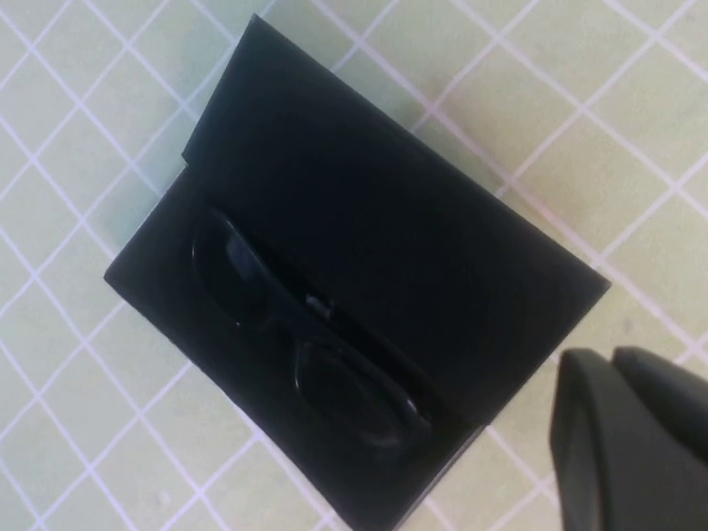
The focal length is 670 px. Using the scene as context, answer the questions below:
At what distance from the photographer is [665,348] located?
269 millimetres

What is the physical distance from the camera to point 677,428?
0.089 meters

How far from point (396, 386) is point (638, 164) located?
0.134m

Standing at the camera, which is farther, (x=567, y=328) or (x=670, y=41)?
(x=670, y=41)

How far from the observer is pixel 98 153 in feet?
1.148

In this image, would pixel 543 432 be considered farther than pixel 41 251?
No

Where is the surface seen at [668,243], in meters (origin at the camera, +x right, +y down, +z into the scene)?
(0.125, -0.009, 0.272)

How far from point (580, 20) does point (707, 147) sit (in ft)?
0.245

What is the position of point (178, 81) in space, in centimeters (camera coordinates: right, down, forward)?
(-8.7, -9.1, 34.0)

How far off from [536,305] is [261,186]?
0.125m

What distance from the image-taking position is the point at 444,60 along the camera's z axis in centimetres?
30.3

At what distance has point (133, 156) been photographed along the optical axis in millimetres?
344

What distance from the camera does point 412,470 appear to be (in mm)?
260

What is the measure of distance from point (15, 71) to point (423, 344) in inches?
10.77

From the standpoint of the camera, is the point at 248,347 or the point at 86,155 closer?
the point at 248,347

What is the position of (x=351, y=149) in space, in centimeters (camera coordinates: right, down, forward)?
(-0.1, -4.6, 27.1)

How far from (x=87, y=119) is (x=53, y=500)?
0.631ft

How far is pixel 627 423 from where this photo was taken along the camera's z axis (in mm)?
90

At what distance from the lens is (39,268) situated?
0.353 m

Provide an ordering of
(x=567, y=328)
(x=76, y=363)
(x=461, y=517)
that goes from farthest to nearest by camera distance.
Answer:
(x=76, y=363) → (x=461, y=517) → (x=567, y=328)

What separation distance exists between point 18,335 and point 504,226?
0.256 meters

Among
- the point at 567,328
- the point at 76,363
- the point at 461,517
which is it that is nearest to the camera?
the point at 567,328

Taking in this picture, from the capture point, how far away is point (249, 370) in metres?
0.279
